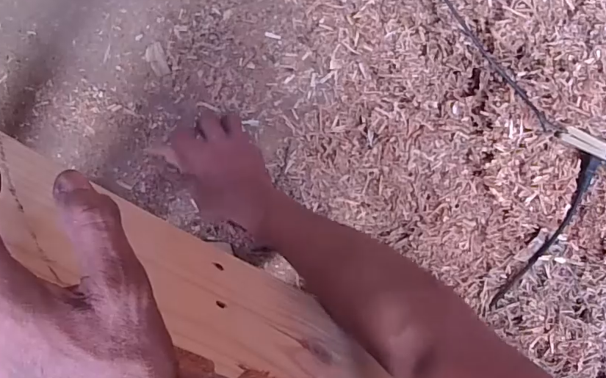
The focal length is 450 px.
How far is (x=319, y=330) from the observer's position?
371 mm

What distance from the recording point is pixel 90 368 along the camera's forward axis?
0.169 metres

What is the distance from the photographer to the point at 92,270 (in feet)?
0.588

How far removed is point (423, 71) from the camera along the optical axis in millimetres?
556

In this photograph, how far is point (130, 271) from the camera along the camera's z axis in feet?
0.601

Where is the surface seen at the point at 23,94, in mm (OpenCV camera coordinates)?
(-370, -138, 511)

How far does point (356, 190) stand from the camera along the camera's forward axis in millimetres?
635

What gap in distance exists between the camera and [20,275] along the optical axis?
16.7 cm

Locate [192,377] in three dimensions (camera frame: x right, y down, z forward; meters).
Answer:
(-0.064, 0.107, 0.236)

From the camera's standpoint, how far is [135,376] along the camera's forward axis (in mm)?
176

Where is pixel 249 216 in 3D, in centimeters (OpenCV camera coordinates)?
(-5.6, 2.8, 47.1)

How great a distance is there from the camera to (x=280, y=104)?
23.56 inches

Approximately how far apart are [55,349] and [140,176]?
46.5 cm
